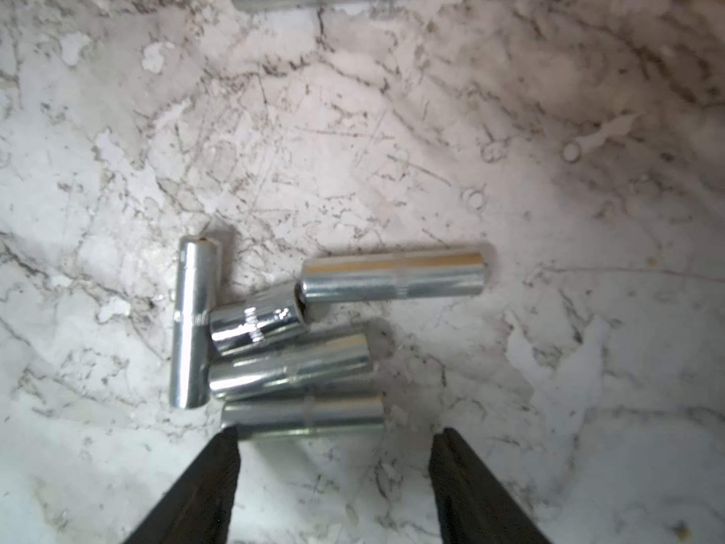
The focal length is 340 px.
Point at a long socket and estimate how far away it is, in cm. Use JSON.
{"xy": [199, 250], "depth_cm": 9.3}
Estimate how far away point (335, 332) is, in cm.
10.3
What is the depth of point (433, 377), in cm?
10.1
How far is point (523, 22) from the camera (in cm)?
8.8
